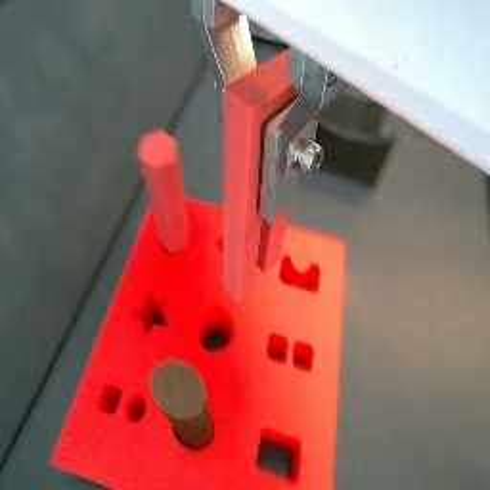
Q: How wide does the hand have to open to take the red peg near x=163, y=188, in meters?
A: 0.031 meters
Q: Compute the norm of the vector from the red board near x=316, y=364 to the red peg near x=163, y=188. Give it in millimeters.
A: 187 millimeters
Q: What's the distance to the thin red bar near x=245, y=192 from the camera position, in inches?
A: 5.1 inches
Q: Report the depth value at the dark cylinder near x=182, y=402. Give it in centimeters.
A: 17.2 centimeters
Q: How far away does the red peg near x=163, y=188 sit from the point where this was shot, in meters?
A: 0.266 meters
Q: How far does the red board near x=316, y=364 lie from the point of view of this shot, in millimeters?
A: 283 millimeters
